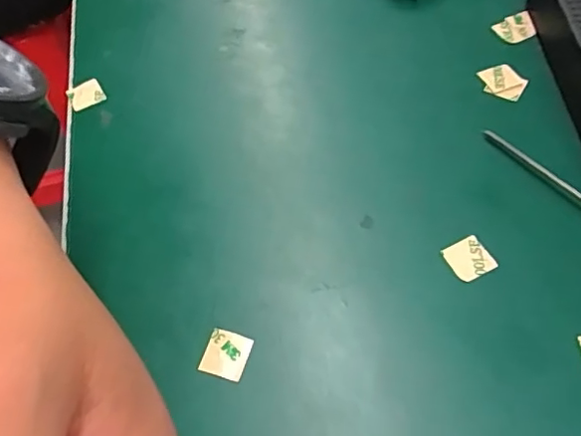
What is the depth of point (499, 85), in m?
0.256
